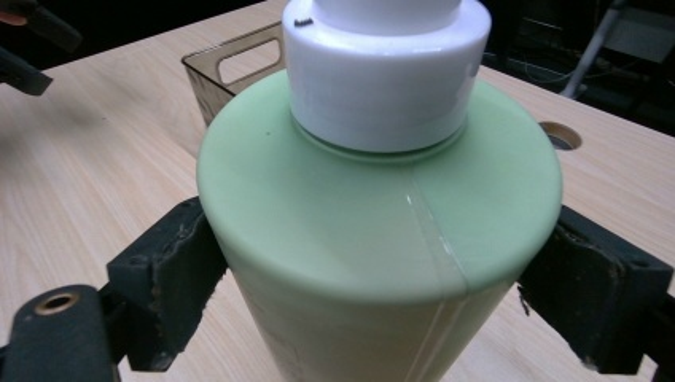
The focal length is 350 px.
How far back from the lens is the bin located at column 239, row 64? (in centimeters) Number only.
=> 47.9
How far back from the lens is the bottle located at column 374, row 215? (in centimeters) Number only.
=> 5.9
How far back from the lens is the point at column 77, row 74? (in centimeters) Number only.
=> 46.5
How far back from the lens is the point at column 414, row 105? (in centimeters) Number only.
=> 5.6
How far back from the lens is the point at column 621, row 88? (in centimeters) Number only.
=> 152.6
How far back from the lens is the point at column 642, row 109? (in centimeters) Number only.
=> 139.7
